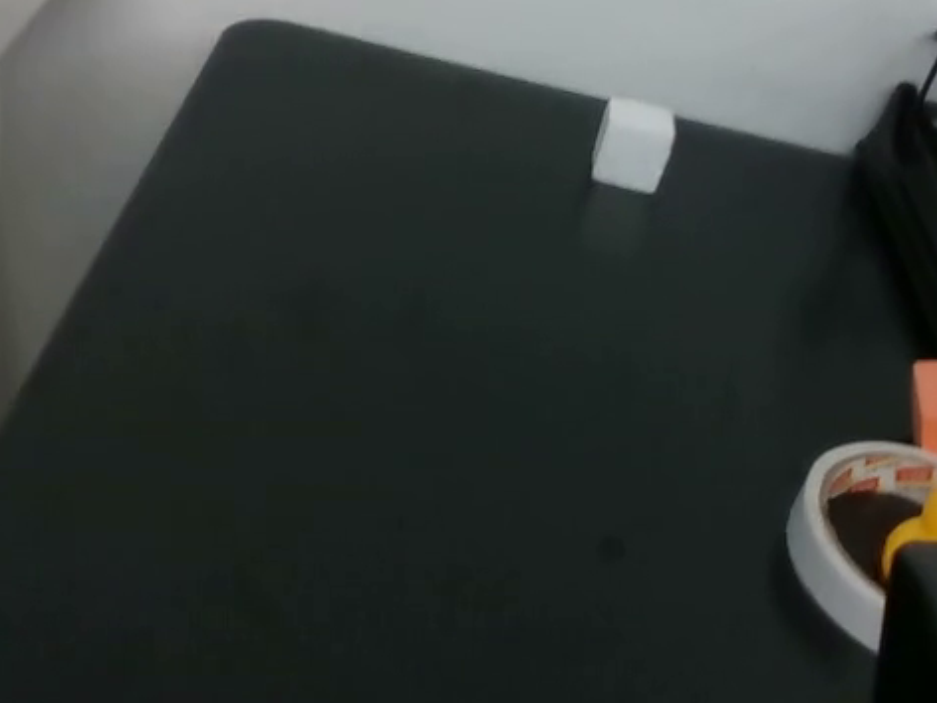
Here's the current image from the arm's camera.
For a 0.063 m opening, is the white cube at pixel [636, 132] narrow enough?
Yes
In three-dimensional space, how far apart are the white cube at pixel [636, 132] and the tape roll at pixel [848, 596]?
~0.270 m
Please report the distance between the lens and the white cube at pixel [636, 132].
Approximately 0.596 m.
